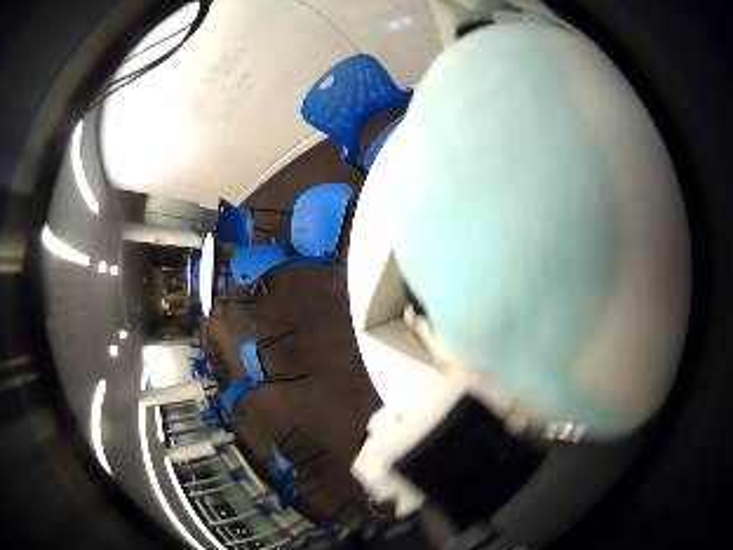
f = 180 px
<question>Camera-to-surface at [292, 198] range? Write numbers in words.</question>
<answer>Seven feet.</answer>
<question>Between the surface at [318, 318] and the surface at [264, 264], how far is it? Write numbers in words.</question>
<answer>Three feet.</answer>
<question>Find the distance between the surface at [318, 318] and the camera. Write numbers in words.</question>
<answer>Five feet.</answer>
